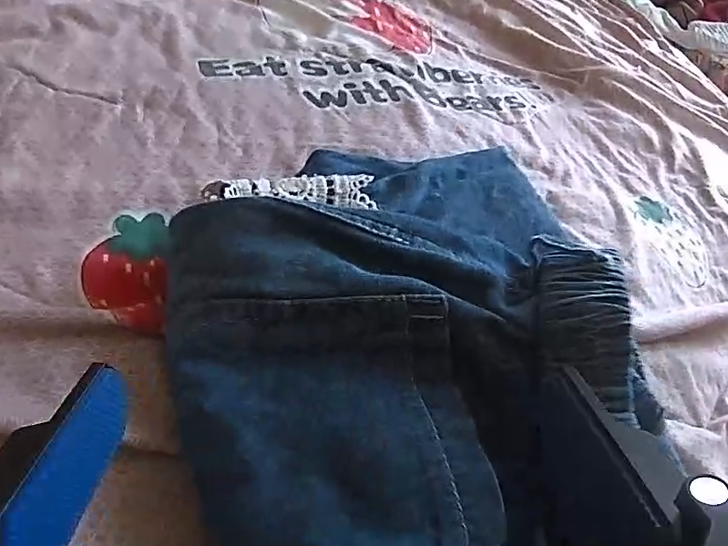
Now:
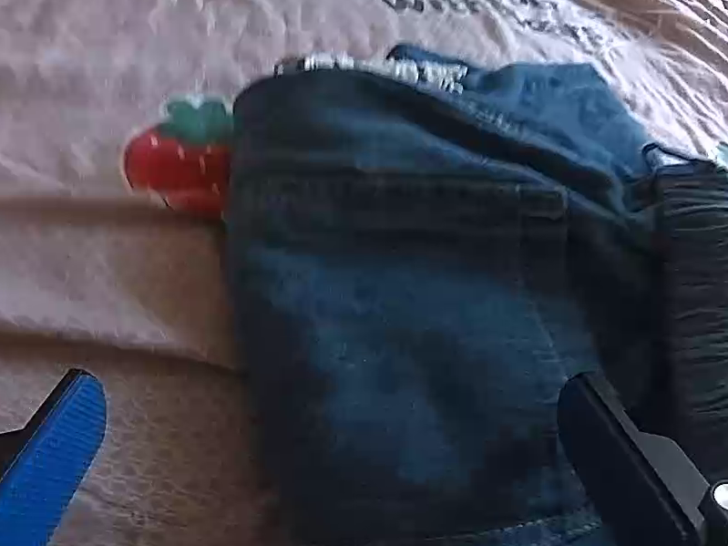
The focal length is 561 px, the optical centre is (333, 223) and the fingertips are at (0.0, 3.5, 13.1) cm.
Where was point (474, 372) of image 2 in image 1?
[369, 456]
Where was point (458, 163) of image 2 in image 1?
[353, 280]
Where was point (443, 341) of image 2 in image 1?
[343, 433]
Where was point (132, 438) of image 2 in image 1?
[103, 513]
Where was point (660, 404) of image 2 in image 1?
[539, 470]
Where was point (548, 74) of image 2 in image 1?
[455, 166]
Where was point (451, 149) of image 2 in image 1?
[348, 266]
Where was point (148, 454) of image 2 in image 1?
[115, 525]
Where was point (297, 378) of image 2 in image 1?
[227, 467]
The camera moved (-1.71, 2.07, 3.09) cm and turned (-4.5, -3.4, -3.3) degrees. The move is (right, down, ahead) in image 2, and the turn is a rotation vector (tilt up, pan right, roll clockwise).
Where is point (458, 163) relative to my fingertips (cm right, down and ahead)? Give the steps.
In image 1: (353, 280)
Lens distortion: small
Without the rotation = (353, 280) rotated by (4.5, 3.4, 3.3) degrees = (384, 238)
Parallax in y = 238 - 163 = 75 px
Pixels from centre = 238 - 223 = 15 px
Depth = (focal length * move down - pixels from centre * move ahead) / parallax = (561 * 2.07 - 15 * 3.09) / 75 = (1161.27 - 46.35) / 75 = 1114.92 / 75 = 14.9 cm
Right of the camera = (x - centre x) * depth / focal length = (458 - 333) * 14.9 / 561 = 3.3 cm
Down from the camera = (y - centre y) * depth / focal length = (163 - 223) * 14.9 / 561 = -1.6 cm
Offset = (right, down, depth) - fingertips = (3.3, -1.6, 14.9) - (0.0, 3.5, 13.1) = (3.3, -5.1, 1.8) cm
Between the fingers? no
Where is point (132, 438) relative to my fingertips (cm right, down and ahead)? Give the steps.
In image 1: (103, 513)
Lens distortion: too large to triangulate
Depth ~ 12.4 cm
Right of the camera ~ -4.9 cm
Down from the camera ~ 5.3 cm
Offset = (right, down, depth) - fingertips = (-4.9, 5.3, 12.4) - (0.0, 3.5, 13.1) = (-4.9, 1.8, -0.7) cm
Between the fingers? maybe
